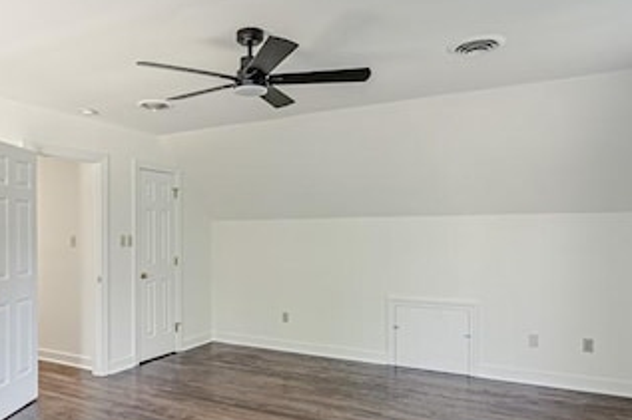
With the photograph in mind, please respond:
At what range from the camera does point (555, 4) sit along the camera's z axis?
2.86 m

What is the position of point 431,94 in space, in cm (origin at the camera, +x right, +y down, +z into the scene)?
(85, -89, 440)

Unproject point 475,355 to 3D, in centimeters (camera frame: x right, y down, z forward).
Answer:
(147, 141, 535)

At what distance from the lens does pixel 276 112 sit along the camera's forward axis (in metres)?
4.74

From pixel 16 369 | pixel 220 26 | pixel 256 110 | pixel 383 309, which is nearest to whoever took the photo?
pixel 220 26

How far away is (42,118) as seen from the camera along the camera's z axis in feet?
14.0

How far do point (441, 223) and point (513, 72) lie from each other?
1.95 metres

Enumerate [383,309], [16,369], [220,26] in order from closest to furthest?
[220,26] < [16,369] < [383,309]

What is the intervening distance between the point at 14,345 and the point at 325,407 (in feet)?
8.18

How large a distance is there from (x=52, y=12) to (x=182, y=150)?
320 centimetres

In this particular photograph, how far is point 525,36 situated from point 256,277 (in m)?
4.06

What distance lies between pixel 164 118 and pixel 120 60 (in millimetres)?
1568

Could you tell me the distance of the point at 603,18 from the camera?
3090 mm

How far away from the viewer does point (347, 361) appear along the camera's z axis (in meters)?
5.80

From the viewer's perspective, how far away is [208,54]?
322 centimetres

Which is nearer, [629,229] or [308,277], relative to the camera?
[629,229]

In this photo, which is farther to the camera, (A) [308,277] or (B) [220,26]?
(A) [308,277]

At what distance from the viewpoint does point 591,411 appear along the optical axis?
174 inches

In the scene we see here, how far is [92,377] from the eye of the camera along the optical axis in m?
4.75

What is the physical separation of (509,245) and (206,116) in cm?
307

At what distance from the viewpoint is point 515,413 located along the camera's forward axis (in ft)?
14.1

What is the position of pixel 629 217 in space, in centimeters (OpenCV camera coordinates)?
(255, 9, 494)

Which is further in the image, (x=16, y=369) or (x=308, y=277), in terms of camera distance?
(x=308, y=277)
